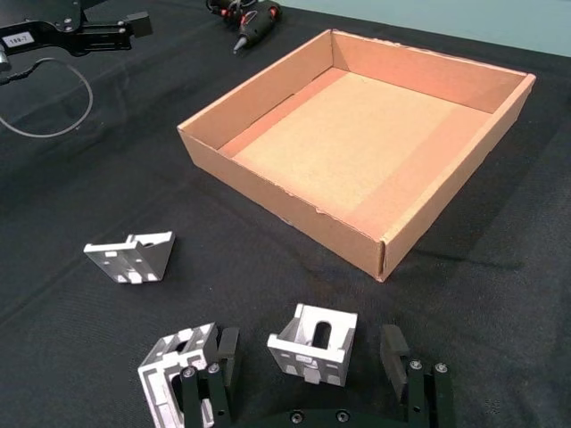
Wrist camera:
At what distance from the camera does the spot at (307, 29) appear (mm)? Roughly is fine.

472 mm

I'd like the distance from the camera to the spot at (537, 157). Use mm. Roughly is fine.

263 mm

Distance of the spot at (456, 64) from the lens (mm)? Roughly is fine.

298 mm

